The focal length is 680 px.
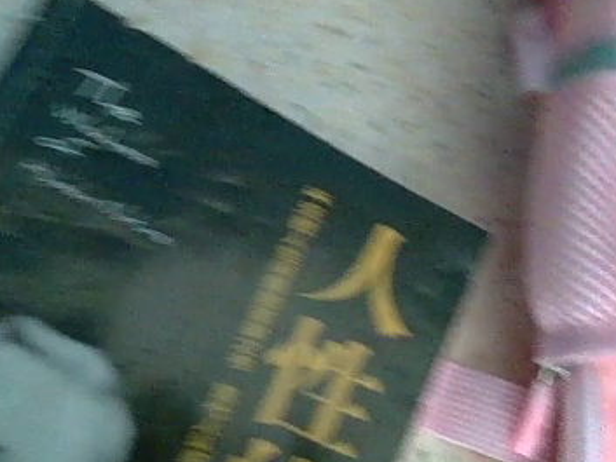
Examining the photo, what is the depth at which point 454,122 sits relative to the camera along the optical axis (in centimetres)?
24.5

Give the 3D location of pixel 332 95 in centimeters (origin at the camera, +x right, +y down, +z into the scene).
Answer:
(0.7, -4.4, 22.6)

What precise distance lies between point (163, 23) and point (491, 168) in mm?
123

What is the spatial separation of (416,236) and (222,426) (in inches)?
3.16

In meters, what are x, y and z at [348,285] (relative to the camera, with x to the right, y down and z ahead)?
(0.011, 0.016, 0.198)

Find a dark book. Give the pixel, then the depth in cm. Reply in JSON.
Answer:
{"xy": [168, 443], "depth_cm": 17.2}

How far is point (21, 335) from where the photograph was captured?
0.16 metres

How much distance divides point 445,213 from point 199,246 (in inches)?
3.03

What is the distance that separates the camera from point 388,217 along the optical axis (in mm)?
206

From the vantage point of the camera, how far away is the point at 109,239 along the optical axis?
0.17m

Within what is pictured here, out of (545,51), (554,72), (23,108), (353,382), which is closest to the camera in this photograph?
(23,108)

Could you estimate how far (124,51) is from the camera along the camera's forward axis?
0.18 meters

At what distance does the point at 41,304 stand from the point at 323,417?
83mm

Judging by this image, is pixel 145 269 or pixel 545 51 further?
pixel 545 51

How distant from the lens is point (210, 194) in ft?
0.61

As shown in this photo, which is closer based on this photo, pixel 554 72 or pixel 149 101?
pixel 149 101

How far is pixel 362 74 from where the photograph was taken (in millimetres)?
232

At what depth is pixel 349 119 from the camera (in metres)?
0.23
